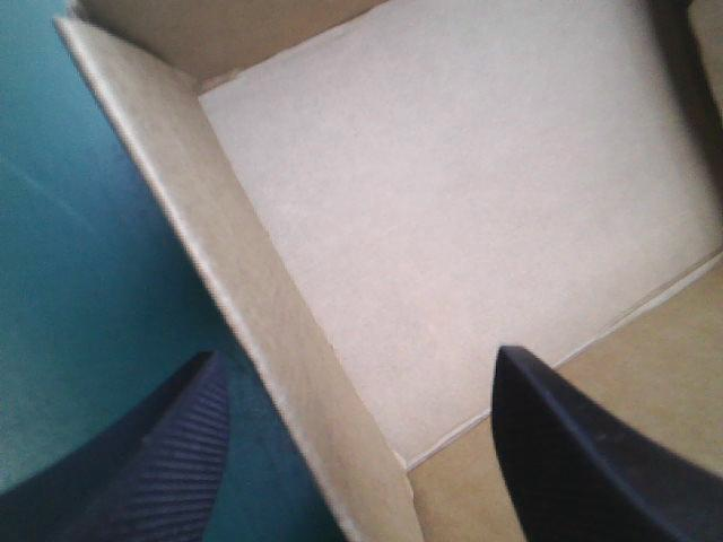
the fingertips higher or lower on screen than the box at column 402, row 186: Lower.
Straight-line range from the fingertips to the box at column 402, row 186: 132 millimetres.
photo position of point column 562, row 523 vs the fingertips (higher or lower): Lower.
